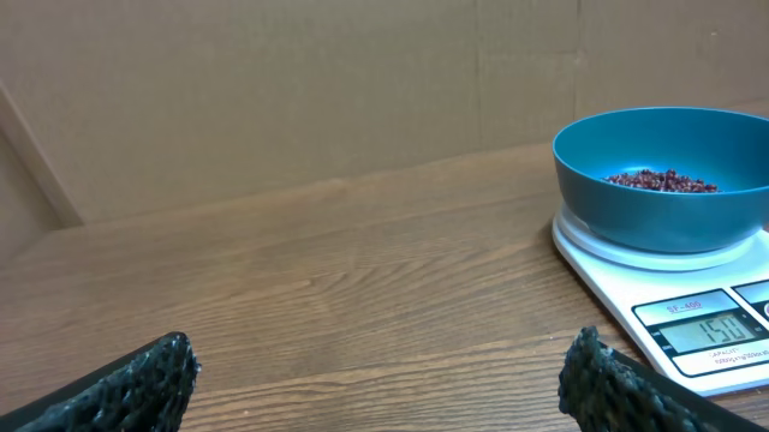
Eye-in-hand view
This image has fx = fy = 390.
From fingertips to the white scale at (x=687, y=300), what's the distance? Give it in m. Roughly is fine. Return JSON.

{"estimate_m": 0.28}

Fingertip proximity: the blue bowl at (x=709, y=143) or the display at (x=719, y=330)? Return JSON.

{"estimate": "display"}

